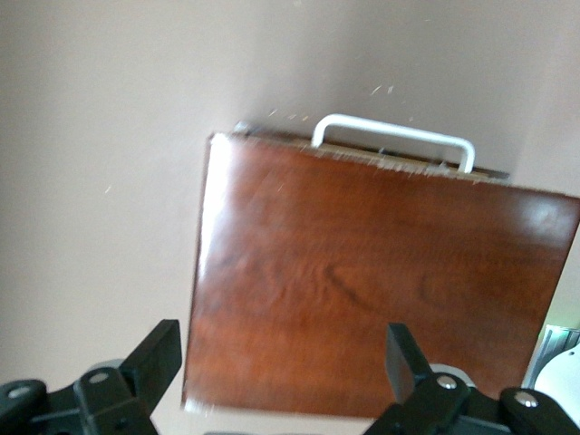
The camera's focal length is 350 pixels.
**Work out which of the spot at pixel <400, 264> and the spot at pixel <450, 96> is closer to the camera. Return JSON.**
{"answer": "spot at pixel <400, 264>"}

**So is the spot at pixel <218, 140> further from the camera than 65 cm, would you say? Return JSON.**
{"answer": false}

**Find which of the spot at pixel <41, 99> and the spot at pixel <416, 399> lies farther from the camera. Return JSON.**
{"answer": "spot at pixel <41, 99>"}

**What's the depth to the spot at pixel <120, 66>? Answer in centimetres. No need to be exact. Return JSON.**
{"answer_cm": 45}

